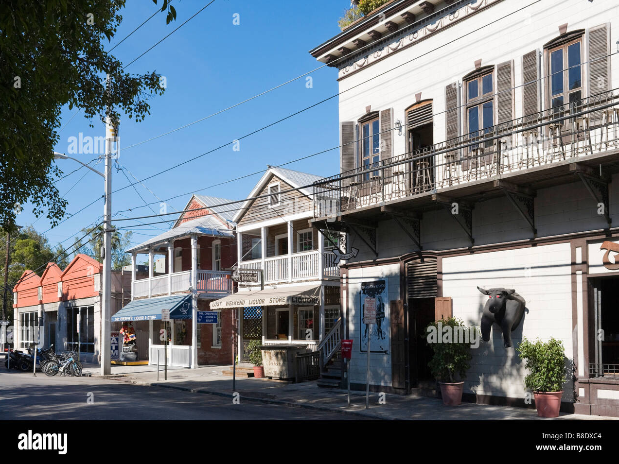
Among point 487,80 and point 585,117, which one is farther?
point 487,80

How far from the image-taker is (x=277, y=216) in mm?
26376

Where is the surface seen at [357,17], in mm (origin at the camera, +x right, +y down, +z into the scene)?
(2111, -9423, 26999)

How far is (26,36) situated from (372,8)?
16.8 m

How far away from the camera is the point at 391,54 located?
18187 millimetres

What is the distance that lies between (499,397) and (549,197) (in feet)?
15.8

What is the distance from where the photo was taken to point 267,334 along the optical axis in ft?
92.2

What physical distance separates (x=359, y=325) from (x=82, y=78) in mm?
10509

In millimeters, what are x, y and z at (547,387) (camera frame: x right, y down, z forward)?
(4957, 3254, 12834)

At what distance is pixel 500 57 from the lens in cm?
1515

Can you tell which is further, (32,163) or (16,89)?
(32,163)

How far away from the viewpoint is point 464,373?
49.3ft

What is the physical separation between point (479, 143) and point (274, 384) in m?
11.8

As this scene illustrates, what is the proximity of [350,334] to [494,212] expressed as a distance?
21.1 feet

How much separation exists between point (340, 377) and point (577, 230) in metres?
9.06

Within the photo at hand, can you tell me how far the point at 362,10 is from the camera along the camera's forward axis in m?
25.2

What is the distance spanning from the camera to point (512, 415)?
1319 cm

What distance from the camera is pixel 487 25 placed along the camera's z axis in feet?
50.8

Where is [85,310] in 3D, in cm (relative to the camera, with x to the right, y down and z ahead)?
(-1440, 503, 3957)

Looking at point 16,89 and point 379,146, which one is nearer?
point 16,89

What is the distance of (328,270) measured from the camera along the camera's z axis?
24.0 m
